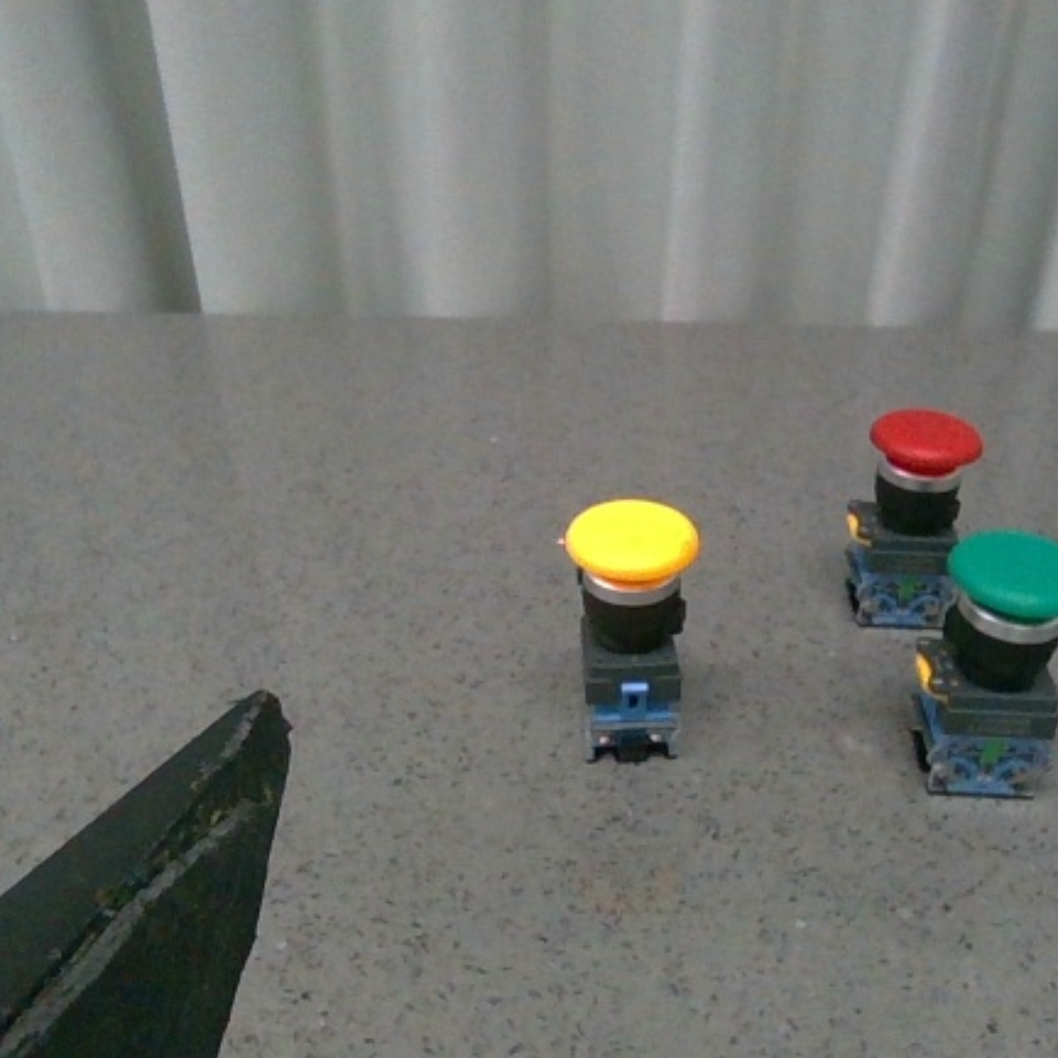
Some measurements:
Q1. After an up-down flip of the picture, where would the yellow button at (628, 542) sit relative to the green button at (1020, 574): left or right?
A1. left

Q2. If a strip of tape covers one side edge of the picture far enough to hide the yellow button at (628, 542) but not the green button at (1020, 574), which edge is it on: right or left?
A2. left

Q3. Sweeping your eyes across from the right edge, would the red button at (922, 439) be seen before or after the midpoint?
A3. before

